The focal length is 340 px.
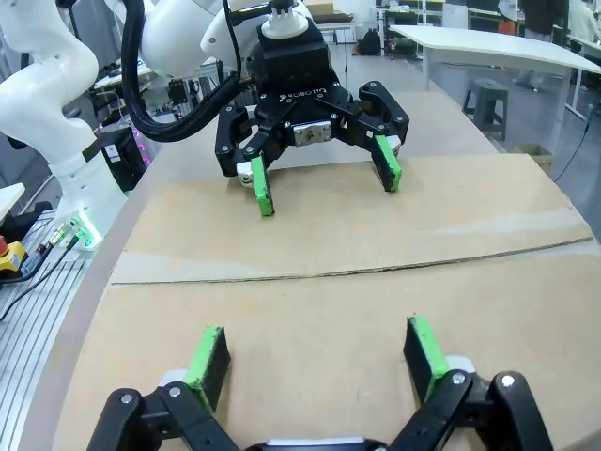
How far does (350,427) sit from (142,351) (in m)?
0.11

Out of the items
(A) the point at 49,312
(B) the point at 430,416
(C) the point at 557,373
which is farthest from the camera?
(A) the point at 49,312

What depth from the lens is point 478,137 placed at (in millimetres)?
450

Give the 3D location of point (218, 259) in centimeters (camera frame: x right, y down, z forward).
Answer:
(-4.6, 1.4, 20.1)

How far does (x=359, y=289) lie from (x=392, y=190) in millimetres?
87

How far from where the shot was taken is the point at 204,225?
22.9cm

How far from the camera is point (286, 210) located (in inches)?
8.93

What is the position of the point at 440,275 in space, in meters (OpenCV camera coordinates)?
(0.074, 0.020, 0.163)

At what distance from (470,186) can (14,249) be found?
0.67 metres

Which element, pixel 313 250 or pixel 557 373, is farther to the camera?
pixel 313 250

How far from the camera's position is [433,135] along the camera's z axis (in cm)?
47.8

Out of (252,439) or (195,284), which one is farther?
(195,284)

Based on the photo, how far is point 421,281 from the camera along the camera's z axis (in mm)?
163

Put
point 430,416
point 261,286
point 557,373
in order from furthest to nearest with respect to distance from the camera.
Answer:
point 261,286 → point 557,373 → point 430,416

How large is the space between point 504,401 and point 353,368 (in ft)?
0.23

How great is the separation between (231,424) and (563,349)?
15.0 centimetres

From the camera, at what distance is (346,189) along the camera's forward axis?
0.23 meters

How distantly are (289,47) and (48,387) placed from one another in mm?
343

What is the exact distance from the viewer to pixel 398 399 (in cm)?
11.8

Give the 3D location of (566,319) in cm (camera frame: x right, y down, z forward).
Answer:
(13.4, 4.1, 12.7)

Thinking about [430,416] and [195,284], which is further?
[195,284]

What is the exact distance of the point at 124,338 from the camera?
0.537 feet

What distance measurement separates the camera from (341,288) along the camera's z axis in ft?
0.55
